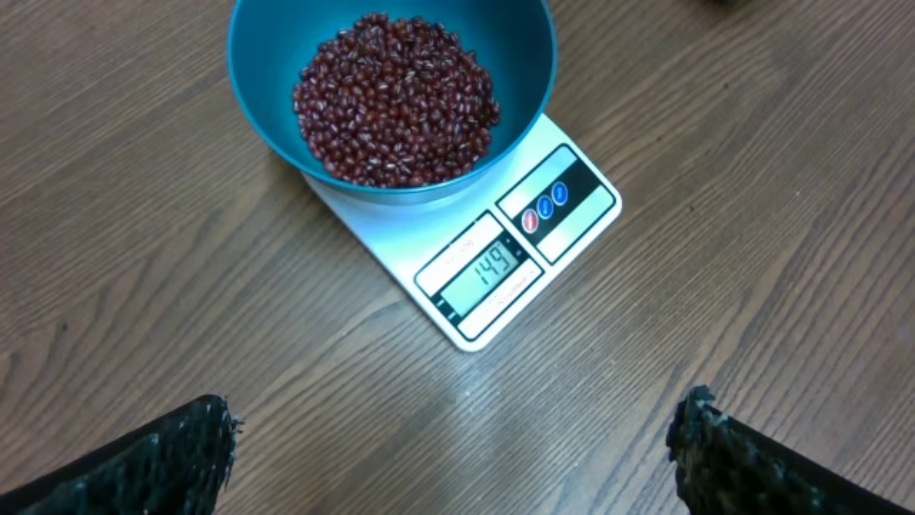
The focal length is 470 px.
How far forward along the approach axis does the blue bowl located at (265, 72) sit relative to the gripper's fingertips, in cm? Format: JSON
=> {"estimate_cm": 20.3}
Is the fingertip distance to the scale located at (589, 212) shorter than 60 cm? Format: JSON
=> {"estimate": true}
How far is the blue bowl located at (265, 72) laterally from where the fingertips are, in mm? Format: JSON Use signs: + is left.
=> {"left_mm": 107}
